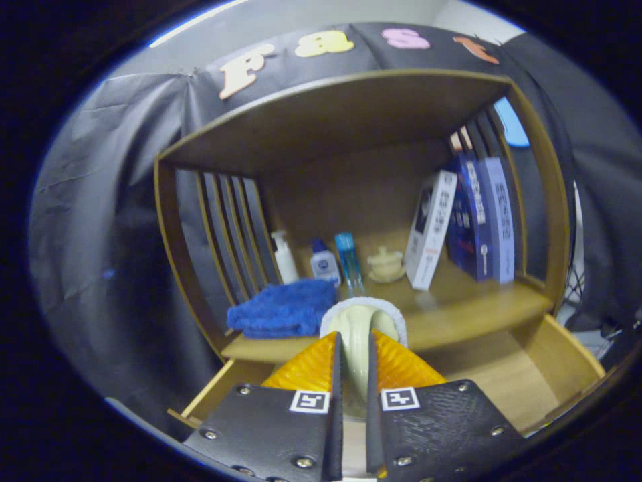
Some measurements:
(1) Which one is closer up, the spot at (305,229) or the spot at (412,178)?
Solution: Looks like the spot at (412,178).
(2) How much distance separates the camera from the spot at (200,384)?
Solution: Looks like 22.8 inches.
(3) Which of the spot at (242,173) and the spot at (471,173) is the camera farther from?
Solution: The spot at (242,173) is further.
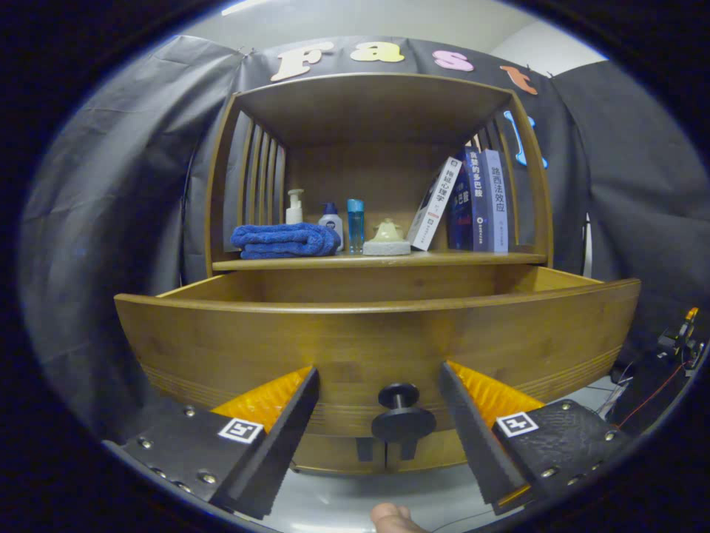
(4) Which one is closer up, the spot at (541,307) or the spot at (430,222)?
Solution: Looks like the spot at (541,307).
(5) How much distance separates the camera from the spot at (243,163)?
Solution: Looks like 16.3 inches.
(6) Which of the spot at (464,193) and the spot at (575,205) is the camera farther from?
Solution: The spot at (575,205) is further.
